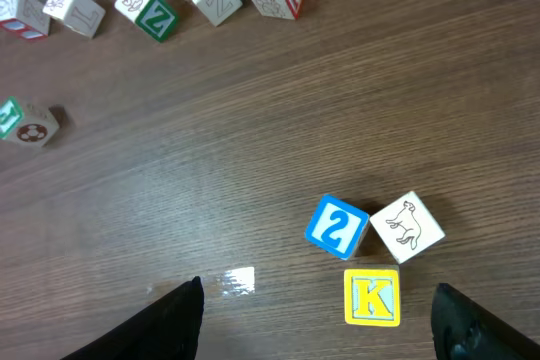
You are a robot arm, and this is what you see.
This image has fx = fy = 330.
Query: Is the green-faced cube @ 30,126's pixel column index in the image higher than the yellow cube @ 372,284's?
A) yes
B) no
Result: B
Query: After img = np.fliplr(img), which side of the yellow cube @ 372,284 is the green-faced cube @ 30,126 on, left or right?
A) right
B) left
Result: A
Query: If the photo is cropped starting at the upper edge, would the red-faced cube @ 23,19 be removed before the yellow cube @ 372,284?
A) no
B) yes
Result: B
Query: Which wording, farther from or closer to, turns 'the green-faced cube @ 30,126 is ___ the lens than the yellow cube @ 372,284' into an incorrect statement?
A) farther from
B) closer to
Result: B
